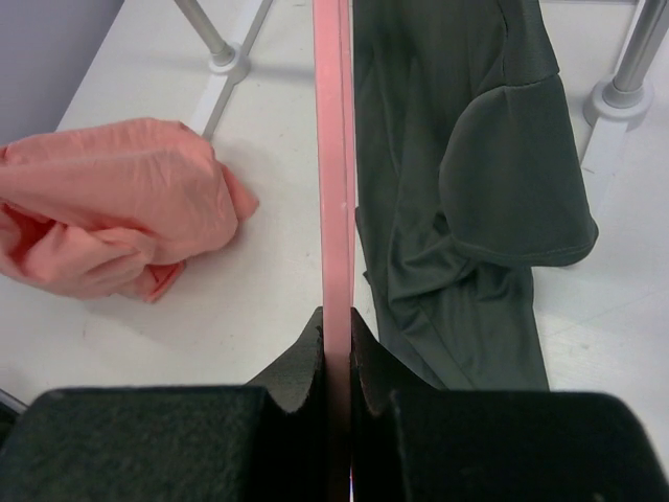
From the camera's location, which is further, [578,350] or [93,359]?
[93,359]

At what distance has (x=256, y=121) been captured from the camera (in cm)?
58.3

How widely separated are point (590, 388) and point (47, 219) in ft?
1.754

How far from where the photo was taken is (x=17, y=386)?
0.570 meters

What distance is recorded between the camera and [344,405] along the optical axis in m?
0.104

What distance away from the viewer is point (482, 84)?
22.1cm

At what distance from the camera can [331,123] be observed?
104 mm

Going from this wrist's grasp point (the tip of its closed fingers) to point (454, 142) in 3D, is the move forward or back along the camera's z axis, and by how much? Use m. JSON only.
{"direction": "forward", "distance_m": 0.112}

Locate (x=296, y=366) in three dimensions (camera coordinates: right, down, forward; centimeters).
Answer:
(-1.0, 2.4, 9.2)

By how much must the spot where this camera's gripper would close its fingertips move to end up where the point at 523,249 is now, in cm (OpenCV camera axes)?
(13.7, -2.4, 15.9)

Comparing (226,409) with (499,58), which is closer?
(226,409)

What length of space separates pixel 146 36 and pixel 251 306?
547 mm

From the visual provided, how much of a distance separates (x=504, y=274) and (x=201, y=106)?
476 millimetres

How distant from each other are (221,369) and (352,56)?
0.409 metres

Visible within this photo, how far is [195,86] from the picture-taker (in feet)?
2.101

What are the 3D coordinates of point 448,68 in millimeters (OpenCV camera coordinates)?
(96, -170, 368)

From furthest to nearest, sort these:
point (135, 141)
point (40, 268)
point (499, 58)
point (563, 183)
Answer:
point (135, 141) → point (40, 268) → point (563, 183) → point (499, 58)

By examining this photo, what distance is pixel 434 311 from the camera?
42.3cm

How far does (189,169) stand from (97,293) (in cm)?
16.9

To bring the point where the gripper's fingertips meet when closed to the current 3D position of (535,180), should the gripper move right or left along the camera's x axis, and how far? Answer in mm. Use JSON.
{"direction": "right", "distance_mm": 120}

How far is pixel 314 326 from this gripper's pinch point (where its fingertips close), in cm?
2.7

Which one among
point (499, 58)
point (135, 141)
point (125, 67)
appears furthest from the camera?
point (125, 67)

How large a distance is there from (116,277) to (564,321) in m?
0.454

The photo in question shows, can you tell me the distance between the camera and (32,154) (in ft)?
1.212

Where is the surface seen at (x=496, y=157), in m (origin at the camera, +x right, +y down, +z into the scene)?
(0.094, -0.061, 0.251)

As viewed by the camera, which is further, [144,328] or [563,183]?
[144,328]

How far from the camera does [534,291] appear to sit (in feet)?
1.360
